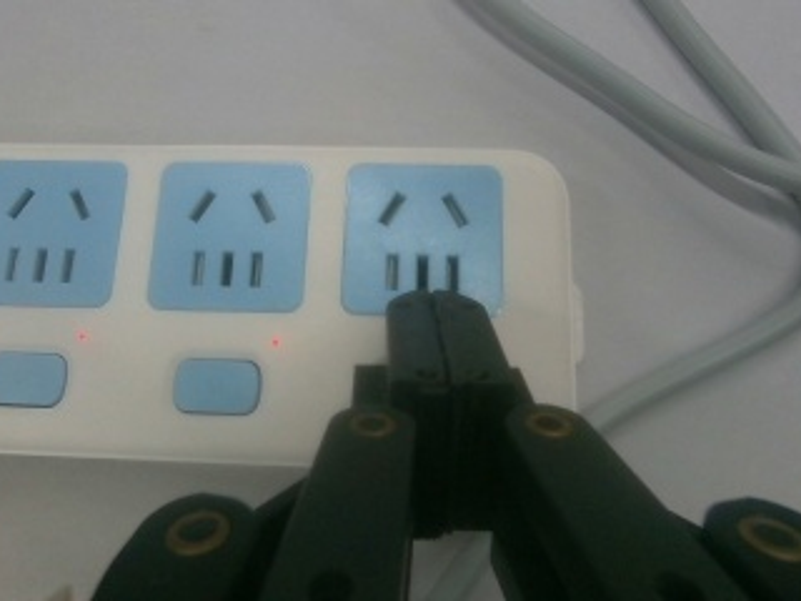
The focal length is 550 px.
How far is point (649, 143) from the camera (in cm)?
15.3
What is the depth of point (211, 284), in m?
0.117
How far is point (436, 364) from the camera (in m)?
0.079
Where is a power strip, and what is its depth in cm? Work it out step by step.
Pixel: (118, 296)
Edge pixels: (214, 461), (217, 148)
Size in the image = √((217 − 214)² + (461 − 148)²) = 313 px
Physical size ≈ 6.9 cm
Depth = focal length × physical size / size in the image = 550 × 6.9 / 313 = 12.1 cm
